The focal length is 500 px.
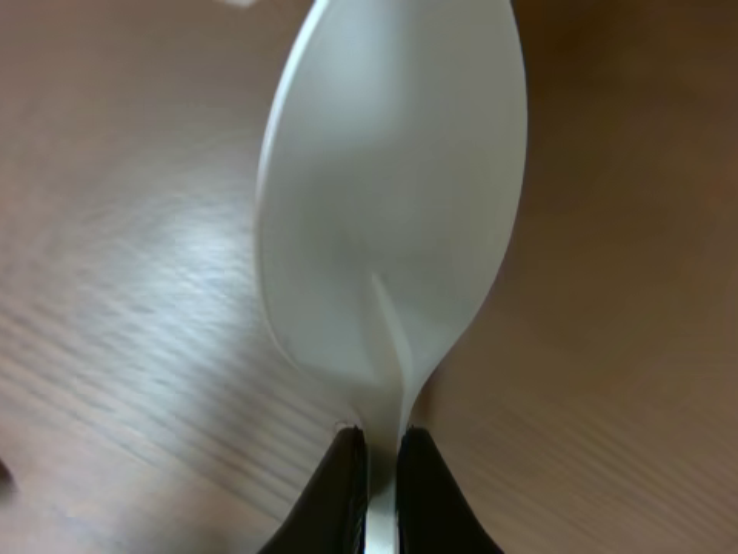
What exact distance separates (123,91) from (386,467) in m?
0.115

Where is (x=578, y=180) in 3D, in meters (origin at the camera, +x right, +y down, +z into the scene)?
(0.063, -0.029, 0.147)

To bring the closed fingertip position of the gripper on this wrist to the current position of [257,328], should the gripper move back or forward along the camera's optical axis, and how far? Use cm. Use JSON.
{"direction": "forward", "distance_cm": 6.5}

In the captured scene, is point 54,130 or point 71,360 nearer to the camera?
point 54,130

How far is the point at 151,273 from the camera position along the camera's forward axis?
0.151m

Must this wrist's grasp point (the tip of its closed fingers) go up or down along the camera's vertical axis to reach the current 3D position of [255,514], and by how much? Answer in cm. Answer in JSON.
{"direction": "down", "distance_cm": 5.6}

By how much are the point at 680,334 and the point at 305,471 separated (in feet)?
0.463

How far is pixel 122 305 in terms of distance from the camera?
0.154m

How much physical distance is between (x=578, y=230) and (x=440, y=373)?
0.211 ft

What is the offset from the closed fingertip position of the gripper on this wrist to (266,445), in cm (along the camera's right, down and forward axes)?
(-3.7, 2.6, 8.2)

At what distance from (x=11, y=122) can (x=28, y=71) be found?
0.57 inches

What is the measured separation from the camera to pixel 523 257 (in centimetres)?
15.6

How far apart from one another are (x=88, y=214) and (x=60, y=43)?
4.5 centimetres

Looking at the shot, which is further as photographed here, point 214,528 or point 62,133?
point 214,528

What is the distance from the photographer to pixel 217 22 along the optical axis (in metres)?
0.127

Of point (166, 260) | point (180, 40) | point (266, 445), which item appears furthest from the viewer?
point (266, 445)

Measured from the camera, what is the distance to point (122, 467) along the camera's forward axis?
177mm

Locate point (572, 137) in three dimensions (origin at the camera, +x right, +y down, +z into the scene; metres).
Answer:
(0.059, -0.040, 0.143)

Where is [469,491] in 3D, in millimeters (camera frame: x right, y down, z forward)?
(39, 82, 191)

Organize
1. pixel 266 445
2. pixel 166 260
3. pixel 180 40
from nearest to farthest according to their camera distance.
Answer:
pixel 180 40
pixel 166 260
pixel 266 445

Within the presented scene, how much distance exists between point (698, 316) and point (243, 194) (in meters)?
0.155

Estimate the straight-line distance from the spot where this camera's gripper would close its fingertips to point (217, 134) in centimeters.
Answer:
9.4

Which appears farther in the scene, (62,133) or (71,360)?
(71,360)

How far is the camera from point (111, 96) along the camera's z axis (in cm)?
13.2

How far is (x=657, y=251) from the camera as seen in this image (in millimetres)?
157

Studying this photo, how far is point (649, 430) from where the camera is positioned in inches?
7.25

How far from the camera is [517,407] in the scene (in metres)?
0.177
